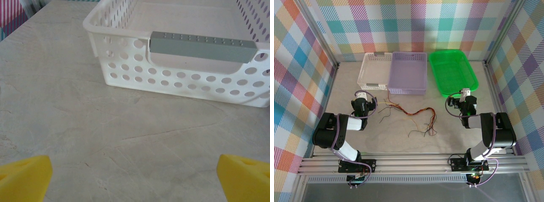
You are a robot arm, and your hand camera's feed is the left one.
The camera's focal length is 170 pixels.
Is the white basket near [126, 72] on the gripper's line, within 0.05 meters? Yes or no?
Yes.
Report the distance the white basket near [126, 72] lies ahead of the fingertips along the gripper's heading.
108 millimeters.
